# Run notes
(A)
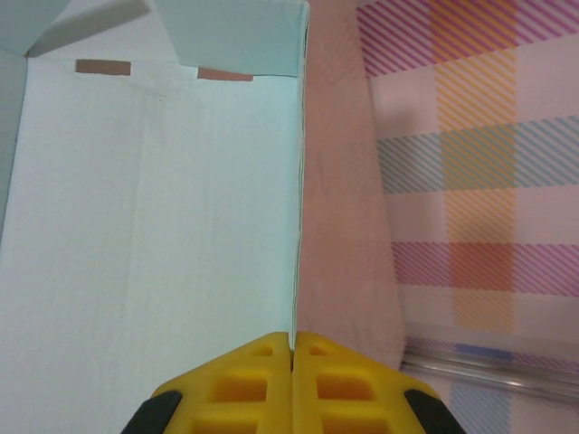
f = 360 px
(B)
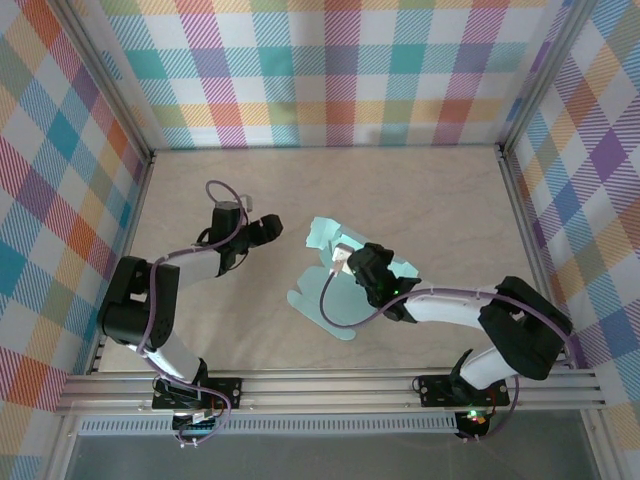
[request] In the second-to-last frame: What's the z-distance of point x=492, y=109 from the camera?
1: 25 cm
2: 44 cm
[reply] 2
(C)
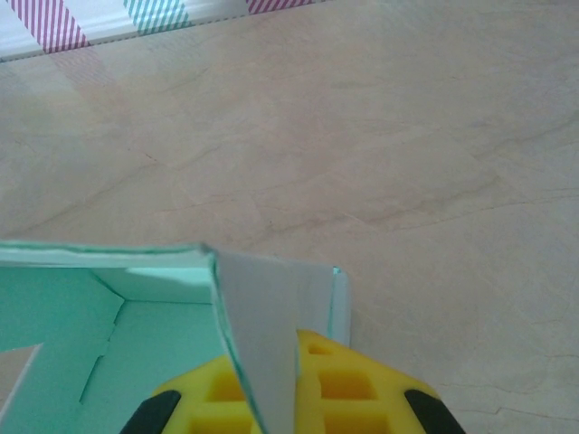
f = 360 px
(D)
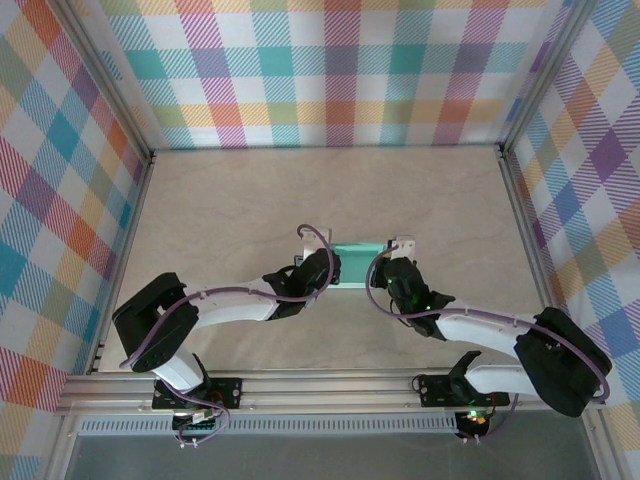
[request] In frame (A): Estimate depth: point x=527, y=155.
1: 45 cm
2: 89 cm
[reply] 1
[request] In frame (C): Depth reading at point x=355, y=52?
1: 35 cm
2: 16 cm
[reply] 1
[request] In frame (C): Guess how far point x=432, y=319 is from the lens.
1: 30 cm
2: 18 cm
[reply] 2
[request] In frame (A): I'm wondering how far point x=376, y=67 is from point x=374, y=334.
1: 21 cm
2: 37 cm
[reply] 2
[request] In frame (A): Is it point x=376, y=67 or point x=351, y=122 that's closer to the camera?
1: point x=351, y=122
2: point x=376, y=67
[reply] 1
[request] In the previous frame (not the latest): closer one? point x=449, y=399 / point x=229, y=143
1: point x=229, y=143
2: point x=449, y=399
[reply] 2
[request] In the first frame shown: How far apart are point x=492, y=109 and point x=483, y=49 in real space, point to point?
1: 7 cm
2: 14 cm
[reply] 1
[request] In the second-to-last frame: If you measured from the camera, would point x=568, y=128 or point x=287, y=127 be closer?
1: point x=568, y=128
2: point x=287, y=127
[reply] 1
